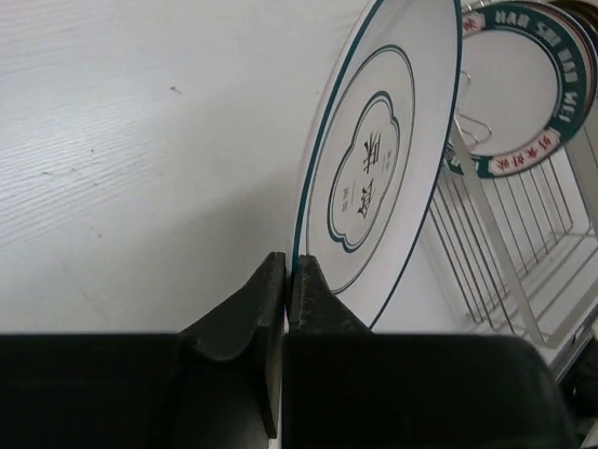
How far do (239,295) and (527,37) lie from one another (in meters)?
0.444

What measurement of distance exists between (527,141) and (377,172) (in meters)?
0.326

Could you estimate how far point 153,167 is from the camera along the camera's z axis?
35.6cm

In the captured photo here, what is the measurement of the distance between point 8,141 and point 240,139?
18.2cm

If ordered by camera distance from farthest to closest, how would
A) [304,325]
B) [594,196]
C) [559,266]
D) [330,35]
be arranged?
1. [594,196]
2. [559,266]
3. [330,35]
4. [304,325]

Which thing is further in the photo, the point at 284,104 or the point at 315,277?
the point at 284,104

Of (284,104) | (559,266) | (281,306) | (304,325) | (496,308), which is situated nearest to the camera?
(304,325)

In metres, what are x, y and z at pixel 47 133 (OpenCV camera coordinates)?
(-0.189, -0.068, 0.319)

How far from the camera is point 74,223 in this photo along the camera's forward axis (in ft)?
1.061

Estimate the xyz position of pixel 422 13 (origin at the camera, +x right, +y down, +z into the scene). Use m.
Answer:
(0.052, -0.089, 0.176)

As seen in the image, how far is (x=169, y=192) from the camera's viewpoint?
0.361 meters

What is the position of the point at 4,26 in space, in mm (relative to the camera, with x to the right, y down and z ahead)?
(-216, -146, 311)

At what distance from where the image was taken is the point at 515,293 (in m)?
0.515

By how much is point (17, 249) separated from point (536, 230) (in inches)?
25.54

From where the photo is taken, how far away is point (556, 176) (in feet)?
2.210

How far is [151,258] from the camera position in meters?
0.350

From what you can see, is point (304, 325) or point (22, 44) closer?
point (304, 325)

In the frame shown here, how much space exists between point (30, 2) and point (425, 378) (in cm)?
40.1

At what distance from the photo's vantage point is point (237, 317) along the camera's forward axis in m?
0.089

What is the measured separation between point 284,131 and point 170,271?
6.90 inches

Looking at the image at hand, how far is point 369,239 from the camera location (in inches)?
8.81

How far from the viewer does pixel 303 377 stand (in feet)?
0.108

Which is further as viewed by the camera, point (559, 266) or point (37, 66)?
point (559, 266)
